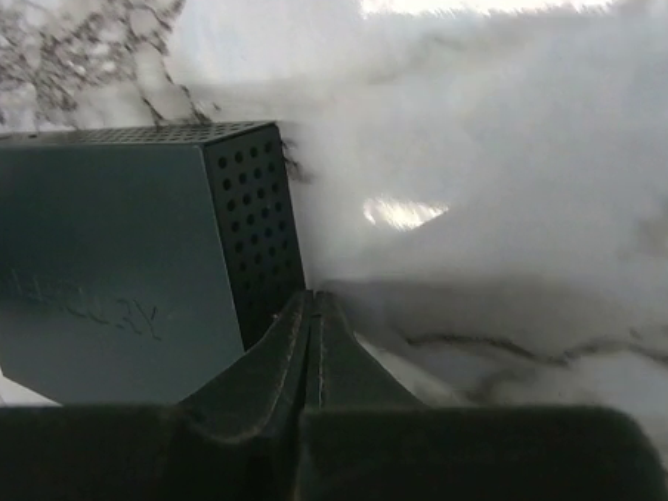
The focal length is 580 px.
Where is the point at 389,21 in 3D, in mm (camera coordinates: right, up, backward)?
(11, 46, -114)

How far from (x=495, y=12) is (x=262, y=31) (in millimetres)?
56

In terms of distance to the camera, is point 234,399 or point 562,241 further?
point 562,241

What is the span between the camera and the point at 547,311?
117 millimetres

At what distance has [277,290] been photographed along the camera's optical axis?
5.74 inches

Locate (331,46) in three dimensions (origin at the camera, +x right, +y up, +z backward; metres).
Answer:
(0.000, 0.044, -0.124)

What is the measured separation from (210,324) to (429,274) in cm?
5.4

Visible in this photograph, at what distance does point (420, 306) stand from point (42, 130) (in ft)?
0.51

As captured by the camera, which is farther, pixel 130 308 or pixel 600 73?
pixel 130 308

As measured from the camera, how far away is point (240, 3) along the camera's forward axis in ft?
0.44

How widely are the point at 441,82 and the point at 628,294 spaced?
0.05 metres

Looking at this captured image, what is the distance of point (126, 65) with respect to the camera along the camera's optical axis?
0.17m

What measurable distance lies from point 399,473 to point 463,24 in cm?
9.4

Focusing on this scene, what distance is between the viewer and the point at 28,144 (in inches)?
6.68

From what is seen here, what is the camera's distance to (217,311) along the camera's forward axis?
0.14 meters

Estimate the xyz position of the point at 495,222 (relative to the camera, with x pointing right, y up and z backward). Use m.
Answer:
(0.033, 0.006, -0.116)

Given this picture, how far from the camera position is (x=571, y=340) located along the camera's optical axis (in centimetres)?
11.6

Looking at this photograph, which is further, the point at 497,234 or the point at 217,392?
the point at 497,234

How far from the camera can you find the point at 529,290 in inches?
4.62

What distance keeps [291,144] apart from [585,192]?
0.07 m

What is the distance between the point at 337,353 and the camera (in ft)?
0.33

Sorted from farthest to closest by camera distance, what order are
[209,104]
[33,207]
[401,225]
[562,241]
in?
[33,207], [209,104], [401,225], [562,241]

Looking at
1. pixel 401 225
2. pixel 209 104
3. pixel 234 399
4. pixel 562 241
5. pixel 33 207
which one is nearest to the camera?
pixel 234 399
